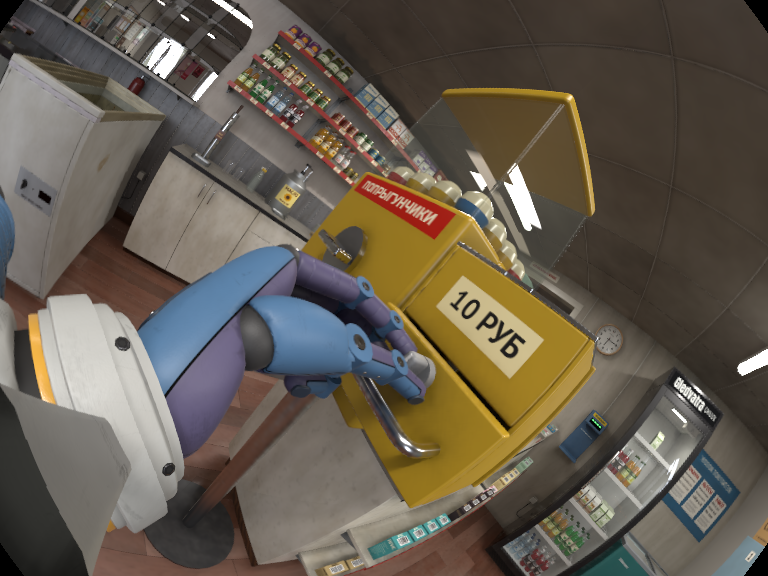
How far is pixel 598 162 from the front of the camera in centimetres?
99.1

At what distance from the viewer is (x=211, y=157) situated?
1.762 meters

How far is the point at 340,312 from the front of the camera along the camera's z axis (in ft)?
0.608

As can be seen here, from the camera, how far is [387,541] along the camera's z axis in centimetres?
49.9

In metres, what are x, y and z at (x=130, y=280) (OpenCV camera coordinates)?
(-1.675, -0.050, 1.295)

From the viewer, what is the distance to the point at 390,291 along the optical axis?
0.277 m

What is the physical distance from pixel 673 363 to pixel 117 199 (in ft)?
15.544

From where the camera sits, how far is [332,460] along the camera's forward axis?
62.7 cm

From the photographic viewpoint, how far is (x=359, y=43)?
1.450 m

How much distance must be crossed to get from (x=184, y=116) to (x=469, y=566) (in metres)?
3.895

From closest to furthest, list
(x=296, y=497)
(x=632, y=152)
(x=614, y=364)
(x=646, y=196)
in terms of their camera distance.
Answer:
(x=296, y=497)
(x=632, y=152)
(x=646, y=196)
(x=614, y=364)

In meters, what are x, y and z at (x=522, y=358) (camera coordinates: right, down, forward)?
(0.094, 0.048, 0.168)

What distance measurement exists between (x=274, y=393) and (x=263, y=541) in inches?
23.00

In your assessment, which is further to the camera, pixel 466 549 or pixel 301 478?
pixel 466 549

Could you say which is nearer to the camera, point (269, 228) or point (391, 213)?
point (391, 213)

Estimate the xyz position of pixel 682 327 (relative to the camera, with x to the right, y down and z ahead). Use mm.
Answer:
(2163, 286, 1156)

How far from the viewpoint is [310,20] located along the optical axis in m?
1.400

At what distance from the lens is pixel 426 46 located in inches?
44.52

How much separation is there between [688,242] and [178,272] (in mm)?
3139

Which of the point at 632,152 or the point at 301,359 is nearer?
the point at 301,359

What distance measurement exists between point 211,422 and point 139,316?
179.8cm

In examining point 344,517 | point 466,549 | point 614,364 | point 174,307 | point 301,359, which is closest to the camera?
point 174,307

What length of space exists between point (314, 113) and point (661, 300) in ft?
9.921
